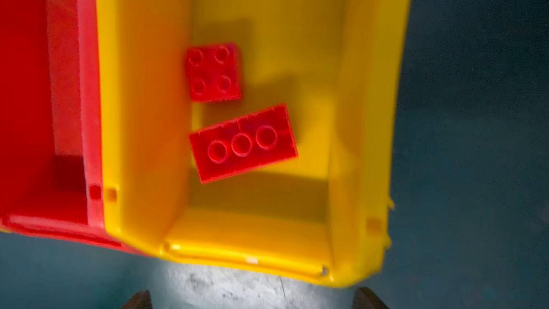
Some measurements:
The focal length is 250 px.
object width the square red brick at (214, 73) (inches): 1.3
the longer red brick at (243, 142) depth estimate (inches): 6.0
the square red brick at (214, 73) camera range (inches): 6.0
